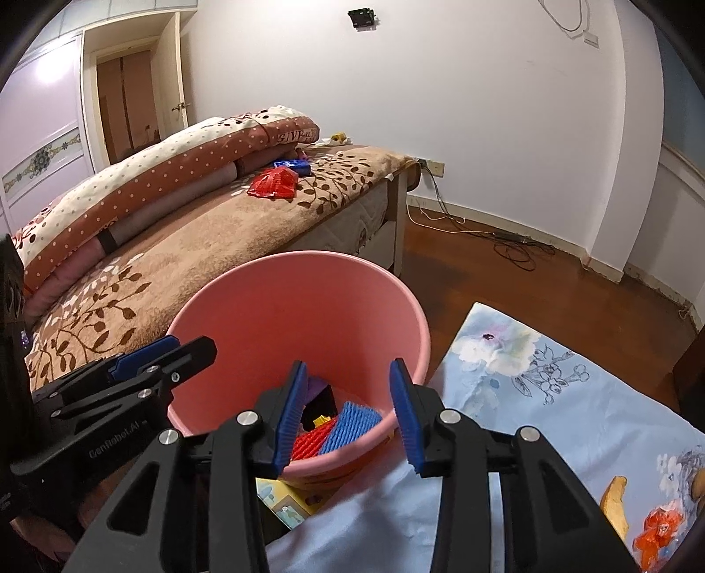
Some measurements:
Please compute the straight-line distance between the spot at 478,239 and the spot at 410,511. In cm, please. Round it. 144 cm.
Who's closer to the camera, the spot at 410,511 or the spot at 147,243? The spot at 410,511.
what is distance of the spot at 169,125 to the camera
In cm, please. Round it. 186 cm.
